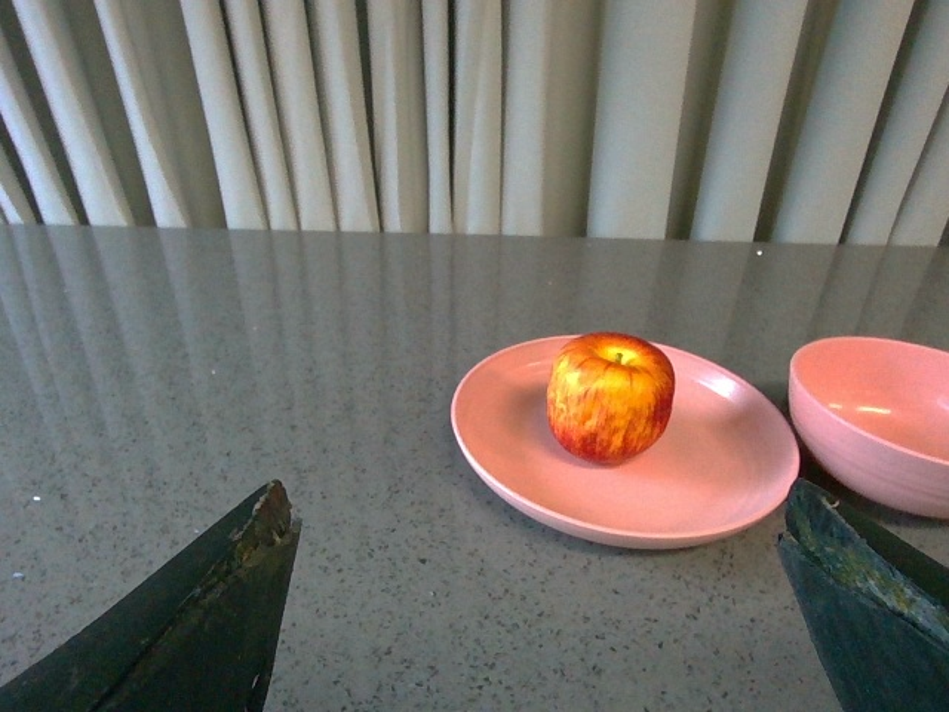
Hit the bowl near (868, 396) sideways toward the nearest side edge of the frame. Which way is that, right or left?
right

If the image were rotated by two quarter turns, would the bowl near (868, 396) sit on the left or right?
left

